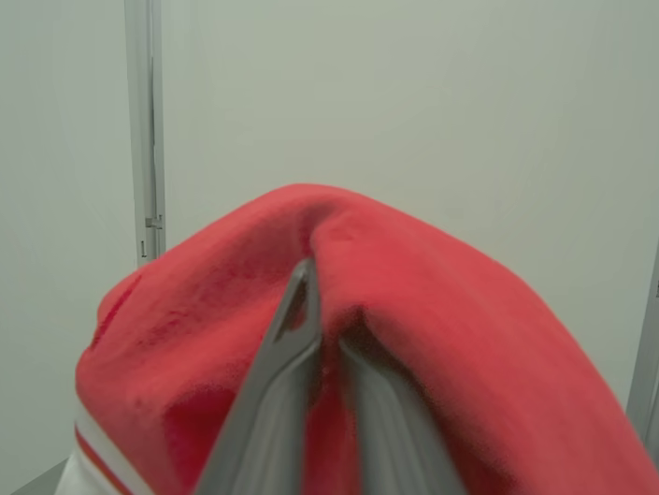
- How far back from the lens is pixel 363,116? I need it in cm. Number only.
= 84.2
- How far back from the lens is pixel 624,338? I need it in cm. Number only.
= 73.8
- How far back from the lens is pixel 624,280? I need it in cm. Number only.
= 72.6
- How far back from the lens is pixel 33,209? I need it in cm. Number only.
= 73.4
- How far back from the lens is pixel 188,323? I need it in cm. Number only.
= 13.5
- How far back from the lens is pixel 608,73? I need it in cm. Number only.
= 69.1
